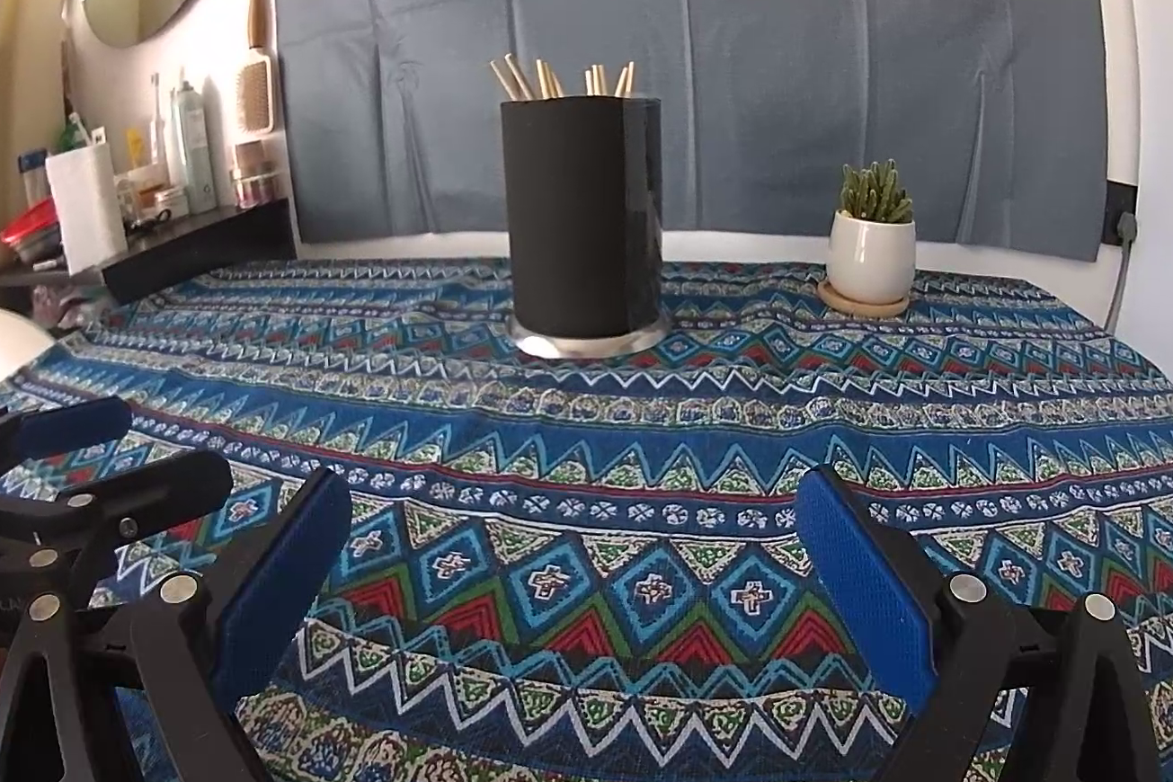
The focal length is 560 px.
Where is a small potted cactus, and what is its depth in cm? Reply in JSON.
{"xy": [874, 232], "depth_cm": 37.7}
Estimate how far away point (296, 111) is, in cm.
70.9
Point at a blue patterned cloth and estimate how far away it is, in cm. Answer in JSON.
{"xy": [574, 633], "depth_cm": 15.8}
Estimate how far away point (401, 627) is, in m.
0.160
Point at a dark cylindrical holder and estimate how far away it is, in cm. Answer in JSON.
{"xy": [579, 158], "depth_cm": 32.0}
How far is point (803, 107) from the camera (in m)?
0.552
